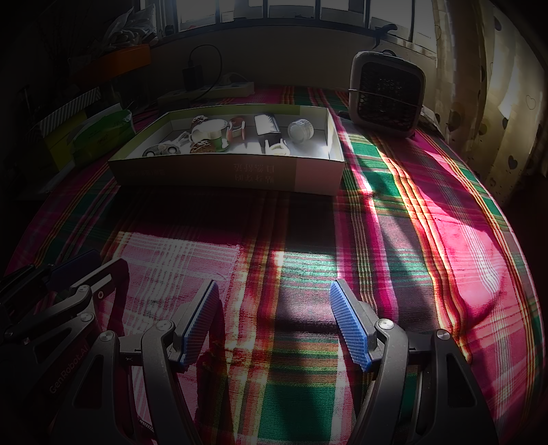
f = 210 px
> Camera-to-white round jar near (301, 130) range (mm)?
Estimated at 226 mm.
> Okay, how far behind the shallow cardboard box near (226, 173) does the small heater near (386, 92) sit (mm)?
57 mm farther.
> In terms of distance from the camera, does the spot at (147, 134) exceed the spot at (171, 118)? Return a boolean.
false
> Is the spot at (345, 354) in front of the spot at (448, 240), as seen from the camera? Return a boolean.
true
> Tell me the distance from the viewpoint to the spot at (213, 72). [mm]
Close to 474 mm.
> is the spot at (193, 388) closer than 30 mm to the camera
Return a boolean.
false
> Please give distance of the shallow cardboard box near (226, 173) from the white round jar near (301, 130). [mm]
I get 113 mm.
